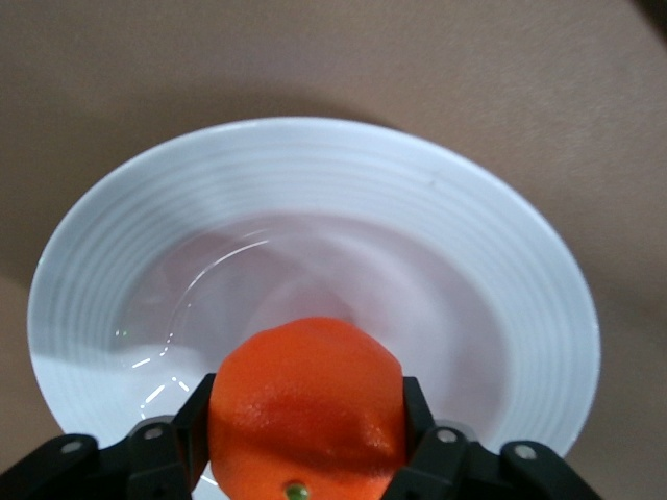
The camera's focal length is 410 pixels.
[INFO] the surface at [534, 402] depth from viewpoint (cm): 16
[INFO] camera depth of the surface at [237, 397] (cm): 12
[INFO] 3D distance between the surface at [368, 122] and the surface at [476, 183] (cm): 4
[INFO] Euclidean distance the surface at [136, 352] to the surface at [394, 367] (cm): 11
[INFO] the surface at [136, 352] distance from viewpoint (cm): 17
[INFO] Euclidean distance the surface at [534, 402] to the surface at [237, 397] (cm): 12
